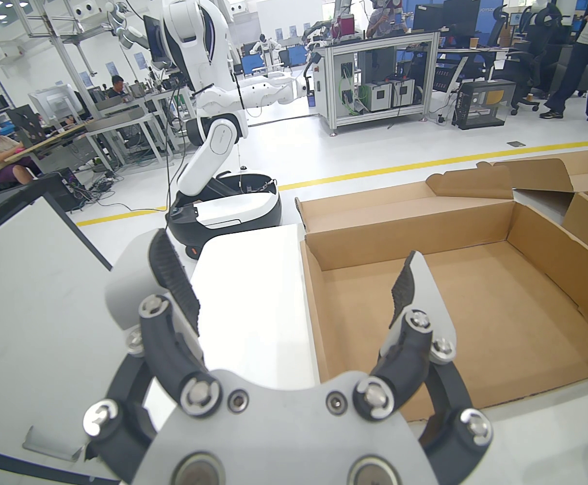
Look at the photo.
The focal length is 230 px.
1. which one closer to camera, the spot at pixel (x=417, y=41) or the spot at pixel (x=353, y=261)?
spot at pixel (x=353, y=261)
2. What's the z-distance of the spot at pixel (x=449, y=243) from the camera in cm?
35.0
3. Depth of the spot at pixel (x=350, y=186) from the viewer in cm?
194.4
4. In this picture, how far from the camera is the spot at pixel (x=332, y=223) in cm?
38.2
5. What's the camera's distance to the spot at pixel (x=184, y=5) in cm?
76.9
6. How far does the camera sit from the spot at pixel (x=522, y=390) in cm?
20.7
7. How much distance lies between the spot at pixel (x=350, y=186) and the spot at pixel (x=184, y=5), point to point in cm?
152.0
